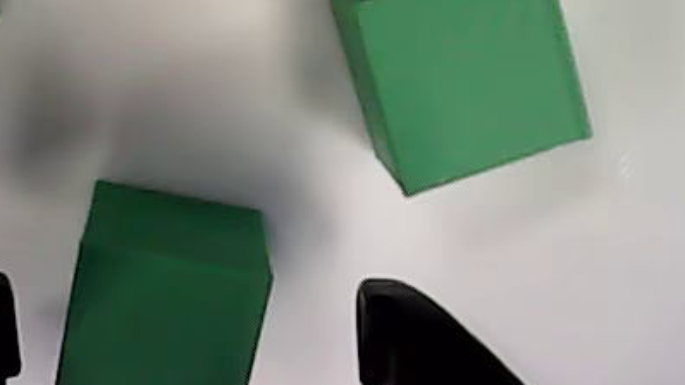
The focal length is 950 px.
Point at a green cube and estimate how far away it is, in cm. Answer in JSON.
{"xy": [172, 272], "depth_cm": 9.4}
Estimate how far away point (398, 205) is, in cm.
11.7
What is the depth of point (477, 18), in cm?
9.6
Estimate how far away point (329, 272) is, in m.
0.118
